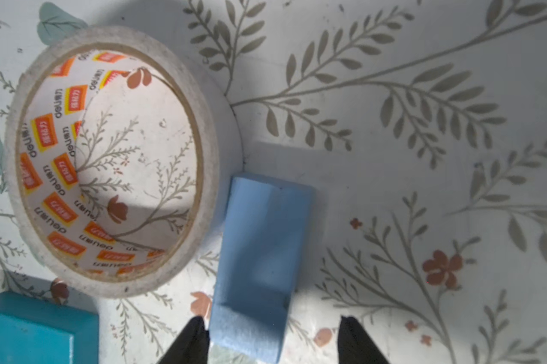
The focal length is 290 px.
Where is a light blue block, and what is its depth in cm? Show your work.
Pixel: (263, 255)
Endpoints: (241, 353), (275, 178)
Size in the image = √((275 − 241)² + (353 − 178)²) = 178 px
True size ≈ 6.2 cm
Depth = focal length × true size ÷ size in the image = 290 × 6.2 ÷ 178 = 10.1 cm
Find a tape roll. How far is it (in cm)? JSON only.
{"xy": [117, 165], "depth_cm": 13.2}
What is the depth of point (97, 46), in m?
0.102
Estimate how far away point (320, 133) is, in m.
0.110
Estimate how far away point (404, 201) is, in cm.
10.5
